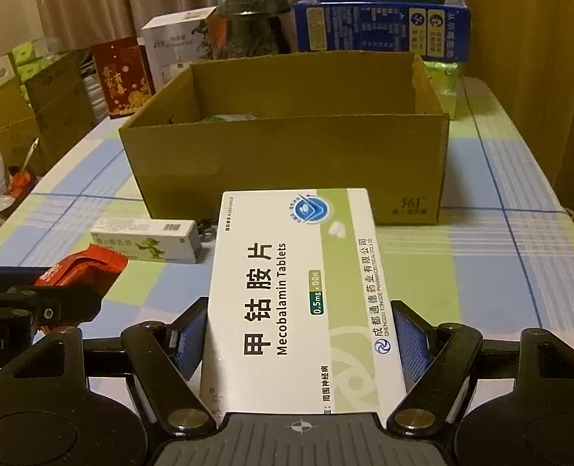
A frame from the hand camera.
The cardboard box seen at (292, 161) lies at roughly 0.364 meters from the camera.
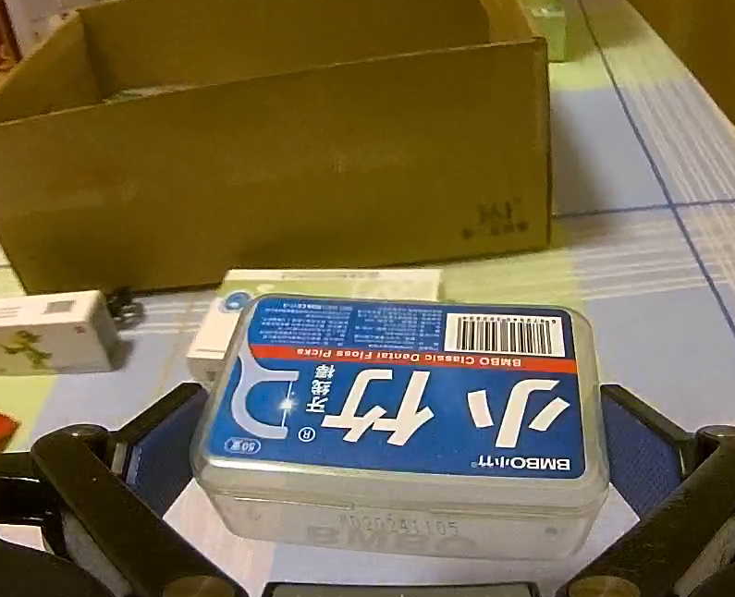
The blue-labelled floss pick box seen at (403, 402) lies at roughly 0.124 meters from the camera.
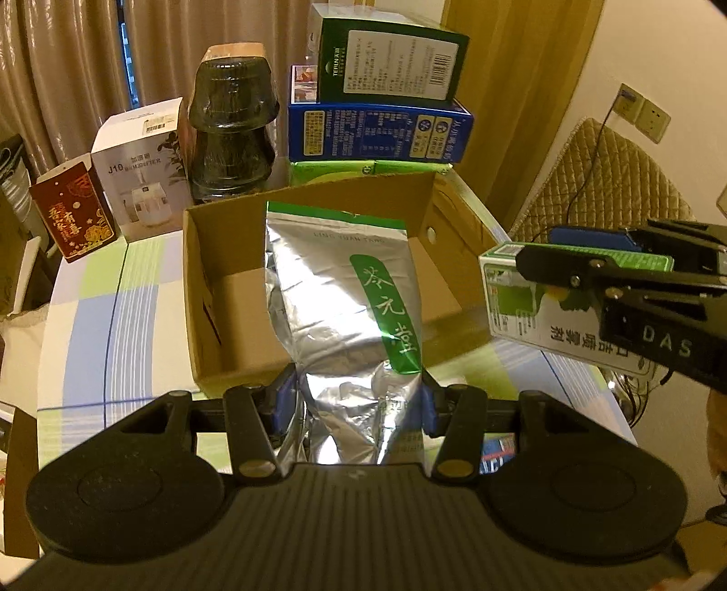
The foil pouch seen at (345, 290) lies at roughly 0.136 meters from the camera.
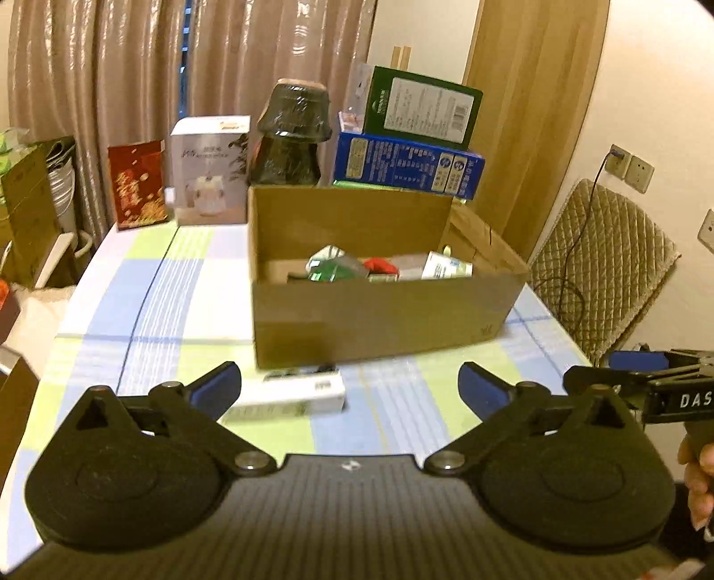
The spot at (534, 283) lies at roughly 0.991 meters from the camera.
